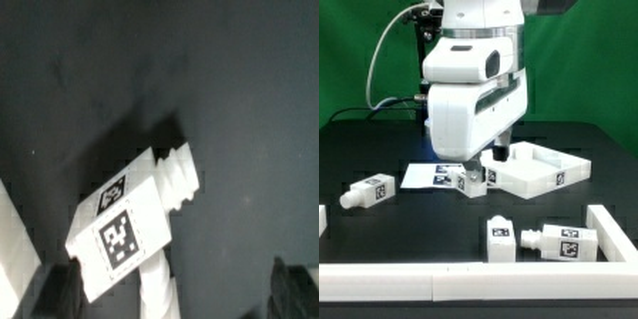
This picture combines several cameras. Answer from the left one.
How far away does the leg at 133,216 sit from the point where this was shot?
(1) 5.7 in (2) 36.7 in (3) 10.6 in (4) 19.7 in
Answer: (1) 5.7 in
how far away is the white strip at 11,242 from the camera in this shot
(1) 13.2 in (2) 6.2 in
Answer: (2) 6.2 in
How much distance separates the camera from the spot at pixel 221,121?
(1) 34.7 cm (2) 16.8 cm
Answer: (2) 16.8 cm
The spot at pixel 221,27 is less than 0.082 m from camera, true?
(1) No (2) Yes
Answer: (1) No
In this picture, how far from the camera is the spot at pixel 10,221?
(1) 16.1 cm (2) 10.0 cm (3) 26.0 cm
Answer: (1) 16.1 cm
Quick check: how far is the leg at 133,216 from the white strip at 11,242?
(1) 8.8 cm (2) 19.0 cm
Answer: (1) 8.8 cm
